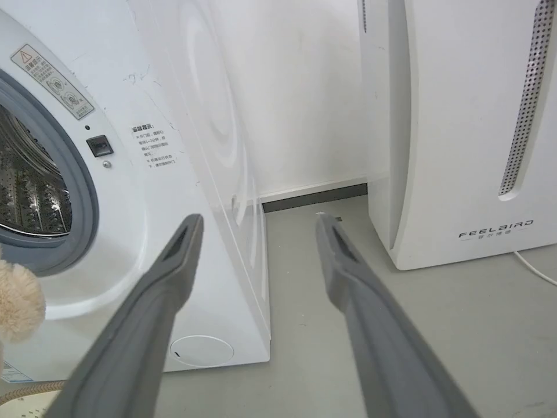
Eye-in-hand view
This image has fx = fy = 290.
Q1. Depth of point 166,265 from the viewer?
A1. 8.2 cm.

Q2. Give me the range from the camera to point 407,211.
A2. 55.5 cm.

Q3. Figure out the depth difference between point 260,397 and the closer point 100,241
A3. 13.4 cm.

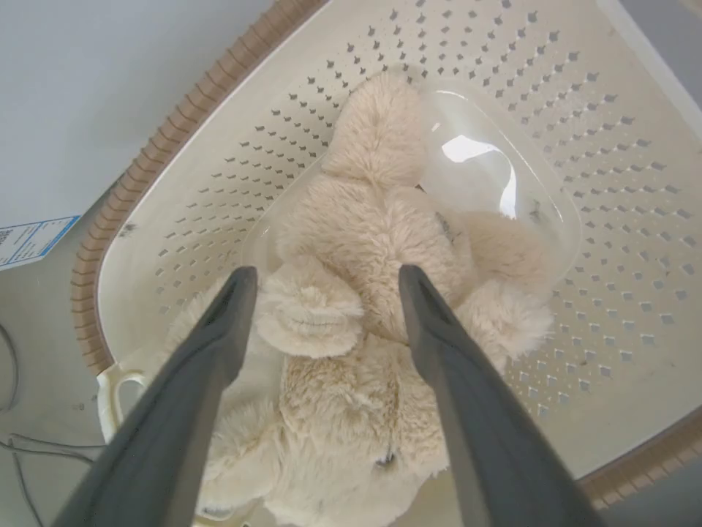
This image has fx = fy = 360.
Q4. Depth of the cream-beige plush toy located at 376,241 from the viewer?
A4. 18.3 cm.

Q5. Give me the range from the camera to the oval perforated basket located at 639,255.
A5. 19.4 cm.

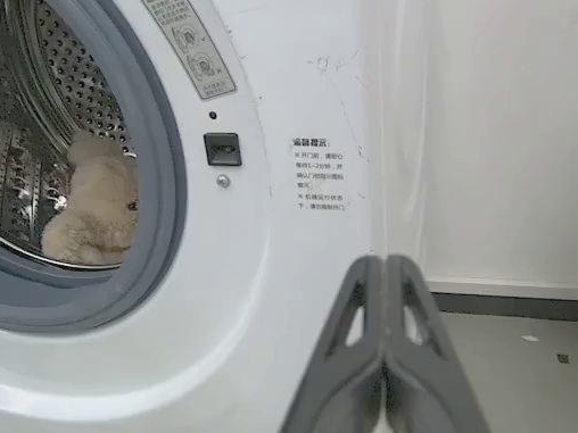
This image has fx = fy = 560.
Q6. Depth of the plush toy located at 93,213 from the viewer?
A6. 61.9 cm.

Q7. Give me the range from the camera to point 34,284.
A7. 55.1 cm.

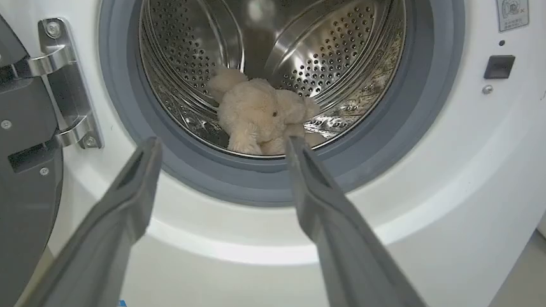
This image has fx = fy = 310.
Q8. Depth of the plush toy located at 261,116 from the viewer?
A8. 48.5 cm.

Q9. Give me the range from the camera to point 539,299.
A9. 64.0 cm.

